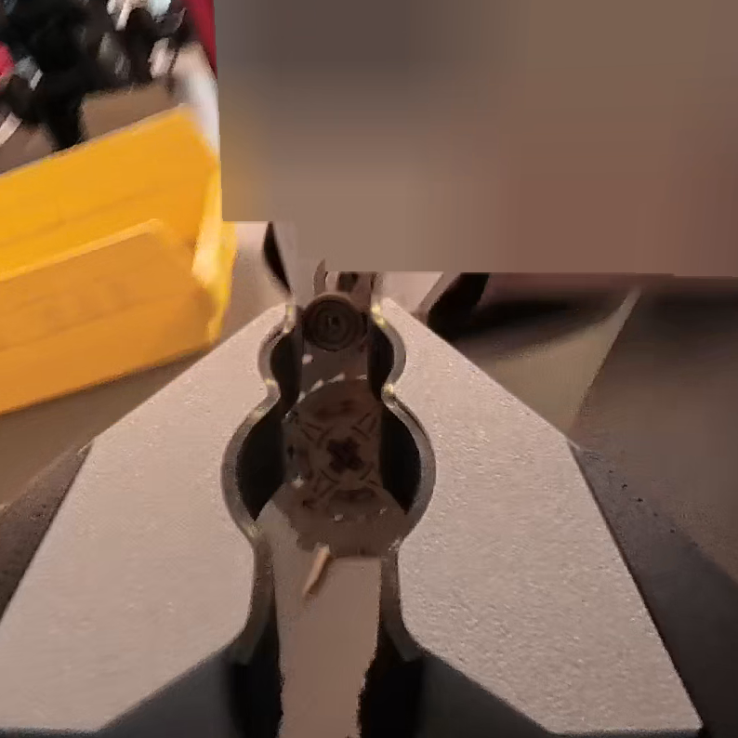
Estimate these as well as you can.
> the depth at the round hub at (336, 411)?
About 5.8 inches.
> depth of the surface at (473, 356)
About 16.8 inches.
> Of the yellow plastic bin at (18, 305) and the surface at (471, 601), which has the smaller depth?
The surface at (471, 601).
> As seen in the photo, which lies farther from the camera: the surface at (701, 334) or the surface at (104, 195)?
The surface at (104, 195).
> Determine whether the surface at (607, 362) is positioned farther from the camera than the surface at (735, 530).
Yes.
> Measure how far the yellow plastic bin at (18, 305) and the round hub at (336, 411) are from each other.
About 15.3 inches.
